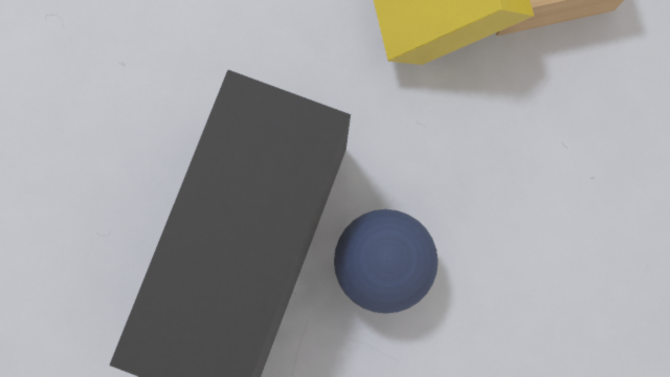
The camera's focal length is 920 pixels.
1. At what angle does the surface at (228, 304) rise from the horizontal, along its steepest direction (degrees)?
0
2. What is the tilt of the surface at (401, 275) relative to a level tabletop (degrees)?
24
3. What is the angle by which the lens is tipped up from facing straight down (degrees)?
8
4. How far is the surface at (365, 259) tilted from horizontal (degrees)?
25
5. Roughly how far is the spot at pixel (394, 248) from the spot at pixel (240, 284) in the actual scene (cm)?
9
